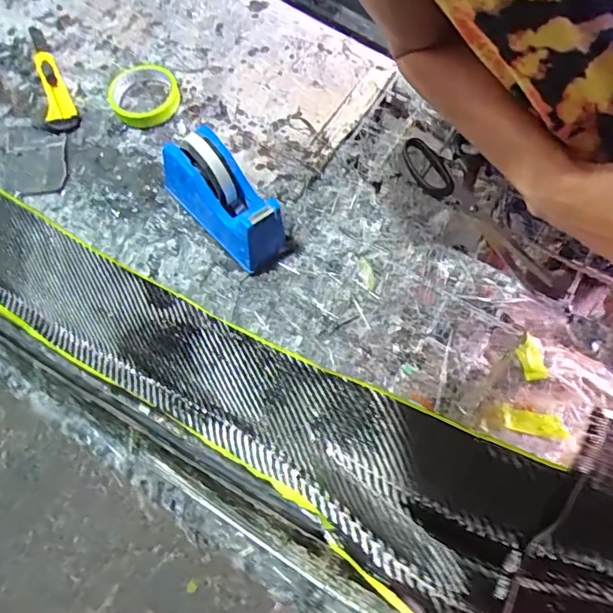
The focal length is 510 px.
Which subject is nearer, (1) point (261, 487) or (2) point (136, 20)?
(1) point (261, 487)

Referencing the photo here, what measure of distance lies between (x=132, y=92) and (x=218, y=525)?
22.21 inches

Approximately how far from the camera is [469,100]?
0.417 meters

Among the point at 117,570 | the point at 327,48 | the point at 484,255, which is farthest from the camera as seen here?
the point at 117,570

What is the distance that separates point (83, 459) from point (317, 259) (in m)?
1.013

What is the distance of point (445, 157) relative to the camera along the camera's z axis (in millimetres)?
634

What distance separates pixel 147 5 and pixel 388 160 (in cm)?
43.1

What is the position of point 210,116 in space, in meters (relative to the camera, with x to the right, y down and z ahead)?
(-0.127, -0.252, 0.673)

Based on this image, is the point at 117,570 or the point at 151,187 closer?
the point at 151,187

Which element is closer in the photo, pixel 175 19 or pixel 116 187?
pixel 116 187

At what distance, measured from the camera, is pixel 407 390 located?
0.537m

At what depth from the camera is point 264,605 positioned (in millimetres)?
1161

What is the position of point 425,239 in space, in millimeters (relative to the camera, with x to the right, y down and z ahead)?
(143, -79, 606)

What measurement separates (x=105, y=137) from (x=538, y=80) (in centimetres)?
53.5

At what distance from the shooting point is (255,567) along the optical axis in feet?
1.576

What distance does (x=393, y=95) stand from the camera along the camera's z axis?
26.65 inches

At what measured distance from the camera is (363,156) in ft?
2.138

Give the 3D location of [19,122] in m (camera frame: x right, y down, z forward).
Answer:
(-0.376, -0.241, 0.664)

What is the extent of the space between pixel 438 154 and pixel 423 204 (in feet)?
0.239

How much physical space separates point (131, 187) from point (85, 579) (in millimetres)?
1011

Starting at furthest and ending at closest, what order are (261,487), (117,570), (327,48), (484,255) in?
(117,570), (327,48), (484,255), (261,487)

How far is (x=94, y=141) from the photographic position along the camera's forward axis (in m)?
0.657

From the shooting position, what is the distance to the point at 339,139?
2.154 ft
